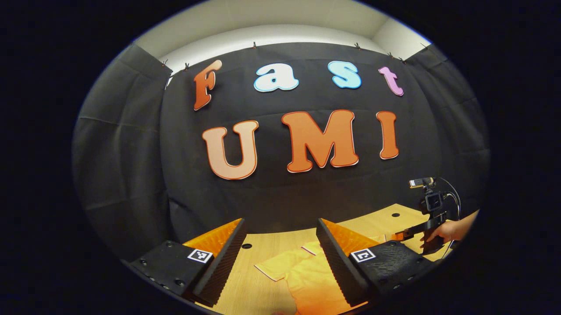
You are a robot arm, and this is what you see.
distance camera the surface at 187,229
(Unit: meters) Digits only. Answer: 0.572
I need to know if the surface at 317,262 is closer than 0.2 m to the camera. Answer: nope
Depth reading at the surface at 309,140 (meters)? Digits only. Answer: 0.667
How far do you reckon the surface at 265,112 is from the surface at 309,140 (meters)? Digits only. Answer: 0.272
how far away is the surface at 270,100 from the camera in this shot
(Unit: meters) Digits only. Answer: 0.664
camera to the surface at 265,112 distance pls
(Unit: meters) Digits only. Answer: 0.668
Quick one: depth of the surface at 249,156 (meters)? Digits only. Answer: 0.679
